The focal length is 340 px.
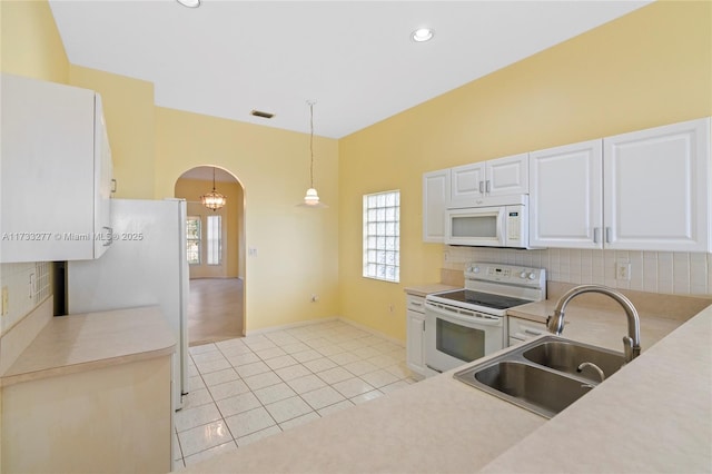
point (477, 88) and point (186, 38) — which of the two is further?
point (477, 88)

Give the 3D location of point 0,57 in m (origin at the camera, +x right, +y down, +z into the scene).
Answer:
(-1.50, -0.76, 1.43)

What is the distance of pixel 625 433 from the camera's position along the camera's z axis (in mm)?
669

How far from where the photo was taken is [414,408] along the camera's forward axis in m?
1.04

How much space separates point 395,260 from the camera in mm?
4516

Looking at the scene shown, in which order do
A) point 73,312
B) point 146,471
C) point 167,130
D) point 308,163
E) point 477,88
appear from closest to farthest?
1. point 146,471
2. point 73,312
3. point 477,88
4. point 167,130
5. point 308,163

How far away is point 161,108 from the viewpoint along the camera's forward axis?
4129 millimetres

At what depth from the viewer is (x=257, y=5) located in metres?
2.30

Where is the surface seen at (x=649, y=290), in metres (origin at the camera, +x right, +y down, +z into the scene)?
(1.95, 0.36, 2.25)

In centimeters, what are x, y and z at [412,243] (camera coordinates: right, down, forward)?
(69, 8, 416)

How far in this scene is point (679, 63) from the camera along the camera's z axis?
216 cm

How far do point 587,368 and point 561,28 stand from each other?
2.42m

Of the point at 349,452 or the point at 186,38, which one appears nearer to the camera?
the point at 349,452

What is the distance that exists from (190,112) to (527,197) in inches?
158

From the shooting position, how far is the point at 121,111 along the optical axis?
3.30 metres

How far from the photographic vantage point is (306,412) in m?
2.78

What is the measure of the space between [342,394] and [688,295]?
2.61 meters

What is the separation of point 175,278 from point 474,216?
101 inches

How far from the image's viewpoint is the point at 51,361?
1.55 m

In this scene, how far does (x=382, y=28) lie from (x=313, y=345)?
11.6 ft

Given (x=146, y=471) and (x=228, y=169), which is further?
(x=228, y=169)

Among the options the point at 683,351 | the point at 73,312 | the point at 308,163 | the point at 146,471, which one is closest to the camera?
the point at 683,351

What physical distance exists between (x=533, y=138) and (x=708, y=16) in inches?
45.8
